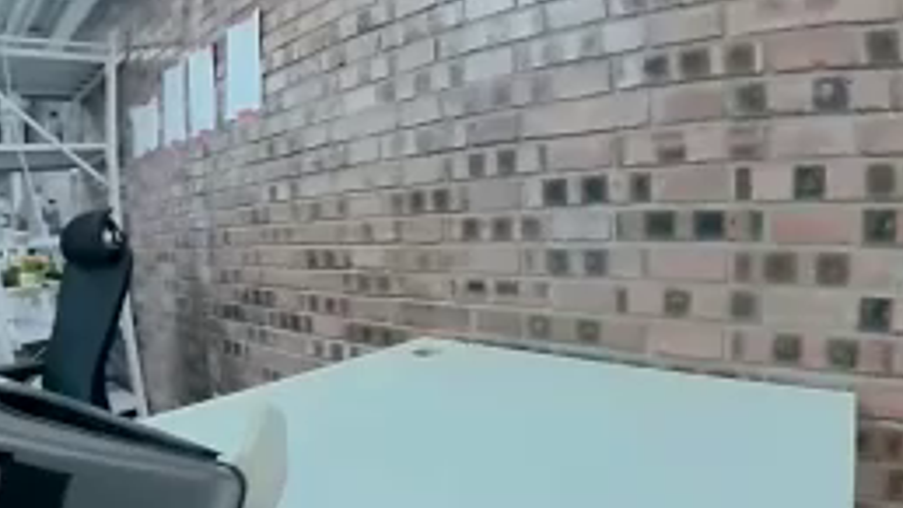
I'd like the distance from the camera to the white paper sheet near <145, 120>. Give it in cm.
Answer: 197 centimetres
